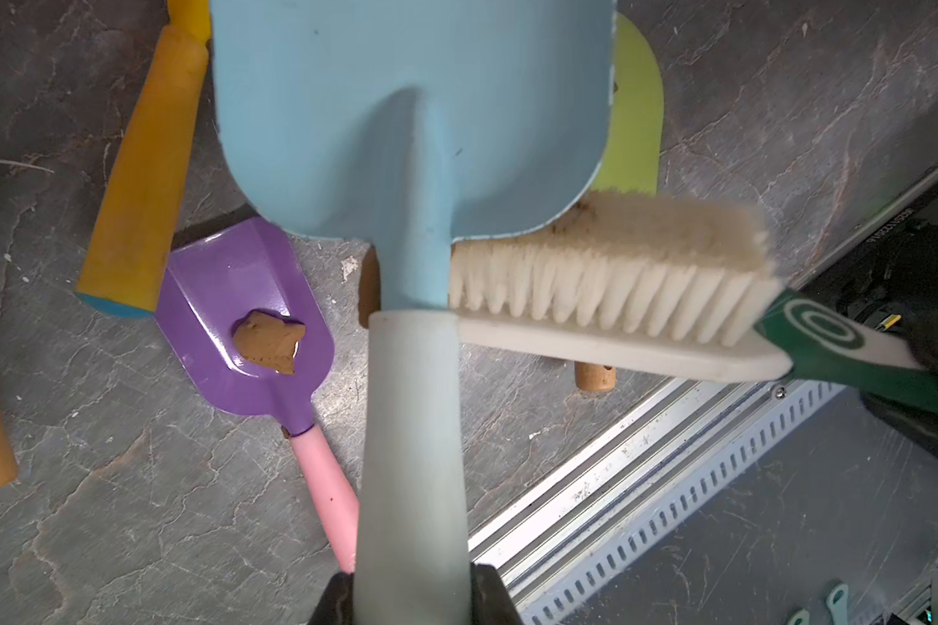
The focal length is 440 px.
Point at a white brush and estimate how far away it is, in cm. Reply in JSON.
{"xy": [644, 284], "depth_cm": 8.4}
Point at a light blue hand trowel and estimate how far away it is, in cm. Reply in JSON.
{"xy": [411, 103], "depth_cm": 8.2}
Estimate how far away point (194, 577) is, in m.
0.250
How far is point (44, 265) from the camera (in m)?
0.187
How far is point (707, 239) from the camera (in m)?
0.085
